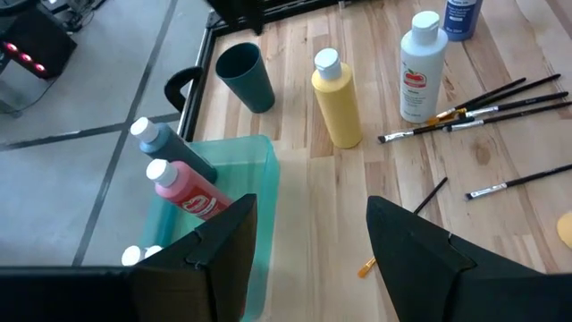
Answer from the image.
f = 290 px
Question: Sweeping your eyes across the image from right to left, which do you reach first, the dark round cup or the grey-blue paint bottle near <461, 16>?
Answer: The grey-blue paint bottle

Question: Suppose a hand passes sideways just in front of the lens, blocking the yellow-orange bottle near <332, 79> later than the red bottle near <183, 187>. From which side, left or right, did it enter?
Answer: Left

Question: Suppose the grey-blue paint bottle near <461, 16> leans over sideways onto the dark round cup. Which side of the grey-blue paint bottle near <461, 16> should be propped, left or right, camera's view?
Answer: Left

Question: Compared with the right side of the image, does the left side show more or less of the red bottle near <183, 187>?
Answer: More

